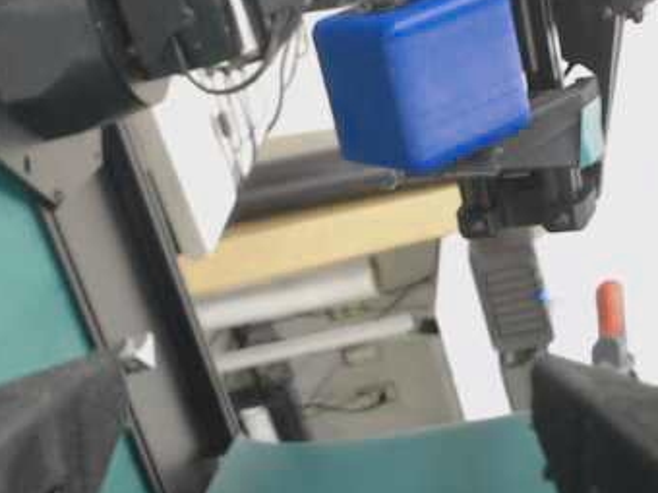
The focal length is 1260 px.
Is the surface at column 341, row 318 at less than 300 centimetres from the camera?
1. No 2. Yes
2. Yes
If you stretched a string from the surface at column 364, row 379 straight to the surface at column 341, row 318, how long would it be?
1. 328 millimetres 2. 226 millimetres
1. 328 millimetres
